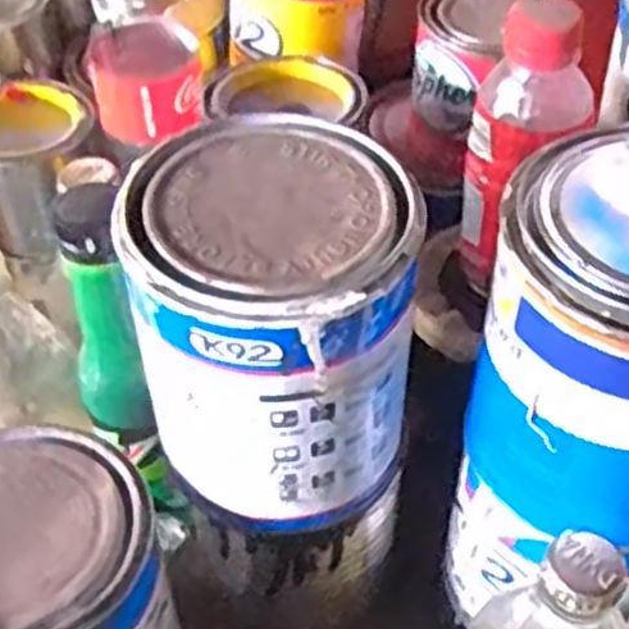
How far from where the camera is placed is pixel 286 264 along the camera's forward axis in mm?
314

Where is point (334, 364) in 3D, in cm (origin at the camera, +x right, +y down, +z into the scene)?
(0.7, 1.7, 32.3)

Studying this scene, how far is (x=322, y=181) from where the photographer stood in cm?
34.5

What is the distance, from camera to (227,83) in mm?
463

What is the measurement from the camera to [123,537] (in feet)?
1.213

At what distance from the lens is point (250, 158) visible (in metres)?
0.352

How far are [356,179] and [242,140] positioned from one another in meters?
0.046

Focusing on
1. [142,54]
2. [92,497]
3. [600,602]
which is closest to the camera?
[600,602]

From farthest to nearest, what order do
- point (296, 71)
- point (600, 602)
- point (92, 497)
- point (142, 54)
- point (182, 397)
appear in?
point (142, 54), point (296, 71), point (92, 497), point (182, 397), point (600, 602)

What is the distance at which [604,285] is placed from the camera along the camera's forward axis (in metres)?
0.292

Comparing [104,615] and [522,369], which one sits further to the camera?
[104,615]

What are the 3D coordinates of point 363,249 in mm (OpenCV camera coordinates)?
(16, -21, 320)

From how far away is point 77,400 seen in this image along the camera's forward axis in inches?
18.31

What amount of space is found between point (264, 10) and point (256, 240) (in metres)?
0.224

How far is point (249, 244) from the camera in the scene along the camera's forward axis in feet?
1.058

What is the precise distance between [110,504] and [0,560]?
44 millimetres

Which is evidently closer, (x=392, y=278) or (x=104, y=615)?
(x=392, y=278)

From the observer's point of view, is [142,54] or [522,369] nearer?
[522,369]

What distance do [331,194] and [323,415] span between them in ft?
0.254

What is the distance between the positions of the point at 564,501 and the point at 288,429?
0.349ft

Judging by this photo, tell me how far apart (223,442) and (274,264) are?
2.99 inches

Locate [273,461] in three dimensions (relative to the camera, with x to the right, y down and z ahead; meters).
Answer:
(-0.015, 0.054, 0.357)

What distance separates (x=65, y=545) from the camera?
37.0 centimetres
